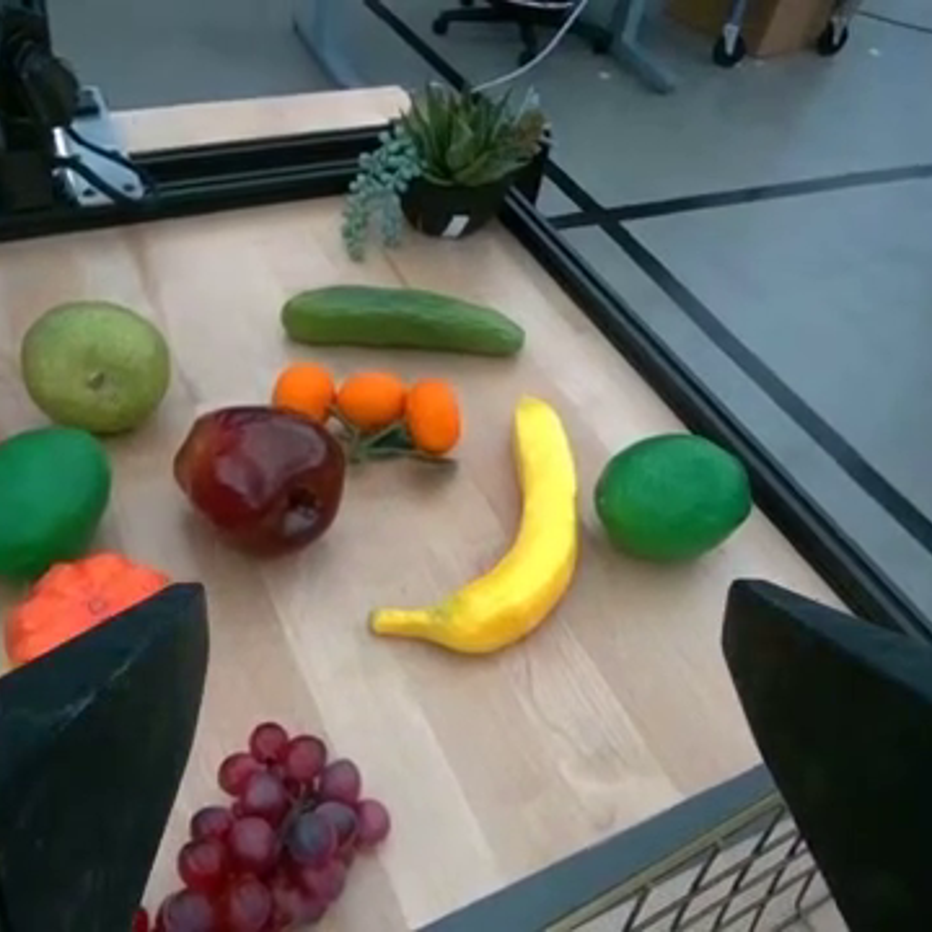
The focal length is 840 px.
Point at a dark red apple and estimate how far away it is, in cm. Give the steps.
Location: (257, 462)
Endpoints: (180, 451), (338, 504)
Span in the image = sqrt((338 - 180)^2 + (504 - 451)^2) = 167 px
Real span ≈ 8.4 cm
Depth = focal length * real span / span in the image = 840 * 8.4 / 167 = 42.3 cm
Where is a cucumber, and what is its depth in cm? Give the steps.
Location: (348, 314)
Endpoints: (283, 311), (518, 327)
Span in the image = sqrt((518 - 283)^2 + (327 - 311)^2) = 236 px
Real span ≈ 15.9 cm
Depth = focal length * real span / span in the image = 840 * 15.9 / 236 = 56.6 cm
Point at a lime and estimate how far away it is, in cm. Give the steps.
Location: (671, 493)
Endpoints: (596, 497), (749, 497)
Span in the image = 749 - 596 = 153 px
Real span ≈ 7.9 cm
Depth = focal length * real span / span in the image = 840 * 7.9 / 153 = 43.4 cm
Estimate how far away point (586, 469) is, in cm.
51.5
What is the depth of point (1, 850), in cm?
6.1
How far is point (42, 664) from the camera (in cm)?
7.9
